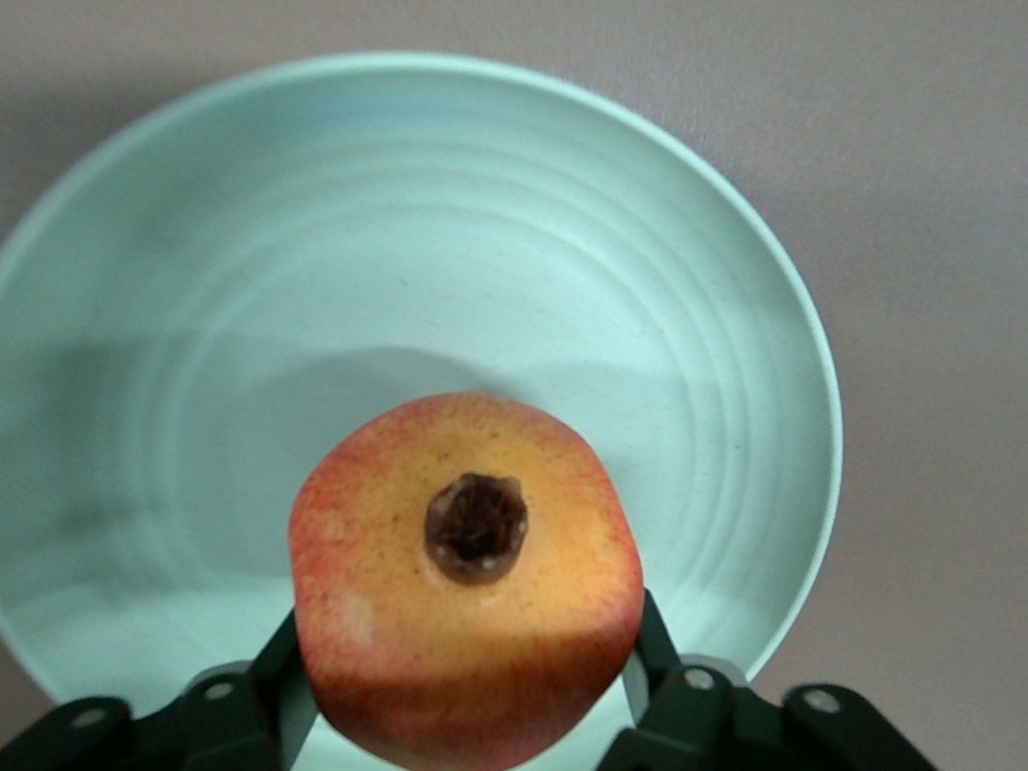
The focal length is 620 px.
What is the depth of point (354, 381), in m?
0.170
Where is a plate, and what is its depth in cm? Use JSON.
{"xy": [326, 241], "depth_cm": 15.6}
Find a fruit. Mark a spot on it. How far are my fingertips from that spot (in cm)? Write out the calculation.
Where the fingertips would meet: pixel (477, 614), depth ≈ 16.4 cm
Fruit: pixel (469, 571), depth ≈ 10.4 cm
Forward = object depth − fingertip depth = 10.4 − 16.4 = -6.0 cm
Right of the fingertips ≈ 0.3 cm
Down from the fingertips ≈ -2.9 cm
Total distance = √(forward² + right² + down²) = √((-6.0)² + 0.3² + (-2.9)²) = 6.7 cm
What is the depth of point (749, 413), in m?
0.176
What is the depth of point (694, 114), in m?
0.158
